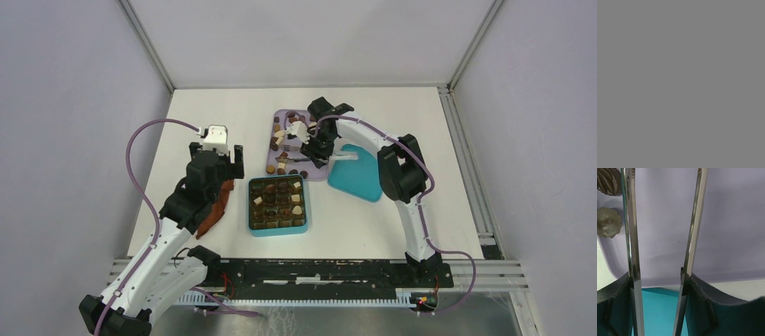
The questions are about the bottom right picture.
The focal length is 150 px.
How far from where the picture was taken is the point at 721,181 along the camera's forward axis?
0.139 m

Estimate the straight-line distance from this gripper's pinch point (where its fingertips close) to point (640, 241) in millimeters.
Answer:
40

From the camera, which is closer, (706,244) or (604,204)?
(604,204)

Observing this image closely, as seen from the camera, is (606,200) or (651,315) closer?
(606,200)

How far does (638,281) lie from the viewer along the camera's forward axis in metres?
0.116

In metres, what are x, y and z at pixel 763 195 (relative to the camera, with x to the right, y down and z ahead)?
(0.073, -0.051, 0.146)

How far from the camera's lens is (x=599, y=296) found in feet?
0.233

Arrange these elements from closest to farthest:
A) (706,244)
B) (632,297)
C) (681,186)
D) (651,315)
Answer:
(632,297)
(681,186)
(706,244)
(651,315)

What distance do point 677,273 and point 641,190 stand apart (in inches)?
3.93

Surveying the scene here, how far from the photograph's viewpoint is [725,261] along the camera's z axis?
0.580 feet

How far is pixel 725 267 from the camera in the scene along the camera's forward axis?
0.181 metres

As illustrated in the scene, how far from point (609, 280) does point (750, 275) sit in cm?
17.3

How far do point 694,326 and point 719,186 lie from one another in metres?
0.117

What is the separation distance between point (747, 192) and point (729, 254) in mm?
63

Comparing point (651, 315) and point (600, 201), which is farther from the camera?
point (651, 315)

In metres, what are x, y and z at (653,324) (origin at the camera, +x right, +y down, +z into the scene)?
(-0.041, 0.111, 0.225)

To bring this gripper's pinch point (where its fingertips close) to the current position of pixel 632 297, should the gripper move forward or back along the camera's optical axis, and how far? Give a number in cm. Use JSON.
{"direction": "back", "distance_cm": 4.6}

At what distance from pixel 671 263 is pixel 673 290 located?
4.3 cm

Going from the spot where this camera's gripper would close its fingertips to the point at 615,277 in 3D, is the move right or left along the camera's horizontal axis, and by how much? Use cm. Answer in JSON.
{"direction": "left", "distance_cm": 5.6}

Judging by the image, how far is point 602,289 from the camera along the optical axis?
84mm

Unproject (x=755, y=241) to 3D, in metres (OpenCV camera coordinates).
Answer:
(0.076, -0.010, 0.167)

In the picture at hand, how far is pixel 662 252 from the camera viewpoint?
0.169 meters

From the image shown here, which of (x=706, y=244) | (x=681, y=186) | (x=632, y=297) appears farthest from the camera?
(x=706, y=244)

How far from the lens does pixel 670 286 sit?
0.638 ft

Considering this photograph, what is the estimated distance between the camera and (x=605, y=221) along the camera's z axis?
12.8 centimetres

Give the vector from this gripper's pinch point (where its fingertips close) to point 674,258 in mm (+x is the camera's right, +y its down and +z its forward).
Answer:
(13, -10, 25)
